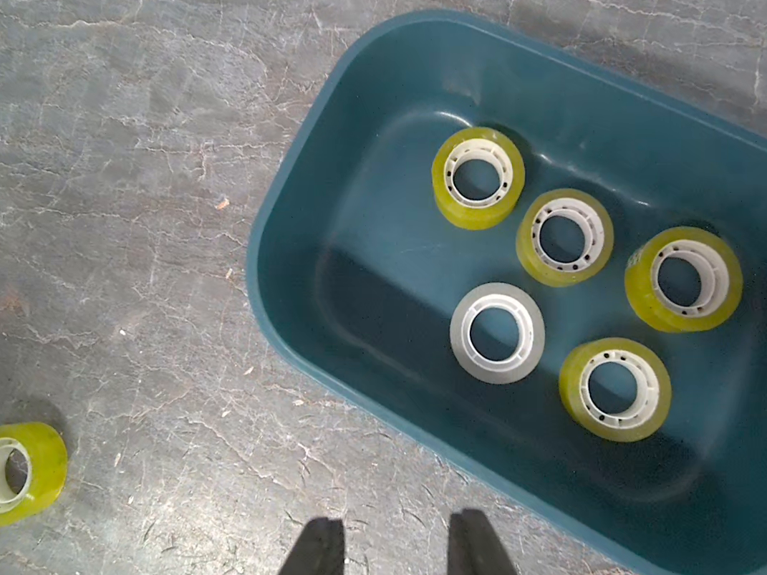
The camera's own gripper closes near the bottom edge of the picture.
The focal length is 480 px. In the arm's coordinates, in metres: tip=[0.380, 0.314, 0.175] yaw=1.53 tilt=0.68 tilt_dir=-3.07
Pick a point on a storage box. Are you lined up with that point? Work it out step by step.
Storage box: at (286, 309)
Where the gripper would land if lowered vertically: (426, 453)
Offset right in the image ≈ -0.066 m
Offset up in the image ≈ 0.065 m
Image right, in the arm's axes = (cos(yaw), sin(yaw)) = (cos(1.53), sin(1.53)) = (0.041, 0.999)
Image up, in the arm's axes = (-sin(yaw), cos(yaw)) = (-0.999, 0.041)
Move = offset right × image right + offset up × image up = -0.066 × (0.041, 0.999) + 0.065 × (-0.999, 0.041) = (-0.068, -0.063) m
New position = tip + move = (0.380, 0.314) + (-0.068, -0.063) = (0.312, 0.251) m
Distance to move = √((-0.068)² + (-0.063)²) = 0.093 m
Lined up (within 0.02 m)? 0.093 ≥ 0.02, so no
